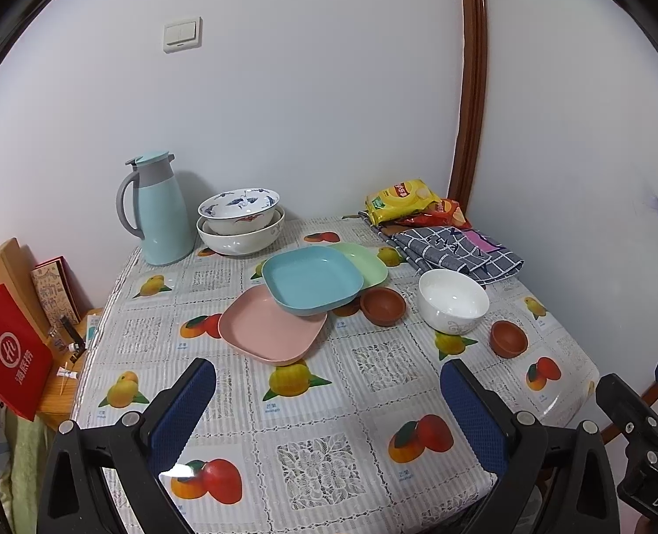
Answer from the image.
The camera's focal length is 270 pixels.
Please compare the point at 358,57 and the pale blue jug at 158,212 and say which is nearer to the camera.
the pale blue jug at 158,212
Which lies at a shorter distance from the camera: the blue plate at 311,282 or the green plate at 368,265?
the blue plate
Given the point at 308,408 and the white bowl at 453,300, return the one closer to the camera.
the point at 308,408
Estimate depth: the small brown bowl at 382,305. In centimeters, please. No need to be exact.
42 centimeters
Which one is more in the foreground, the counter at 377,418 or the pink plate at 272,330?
the counter
